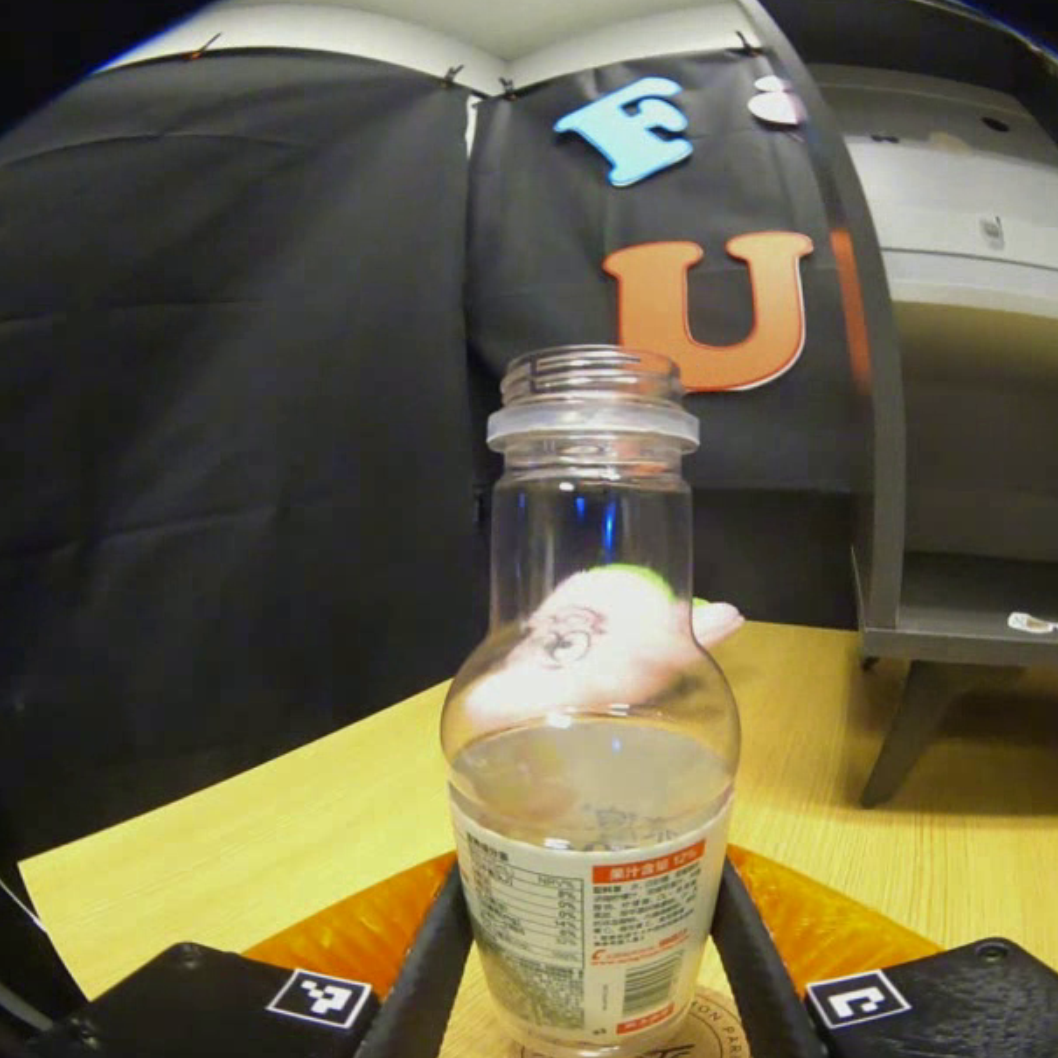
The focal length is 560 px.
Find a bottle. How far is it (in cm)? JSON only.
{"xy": [591, 703], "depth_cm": 9.6}
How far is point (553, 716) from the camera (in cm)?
9.6
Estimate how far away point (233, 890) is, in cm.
21.2
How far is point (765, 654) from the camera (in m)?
0.602
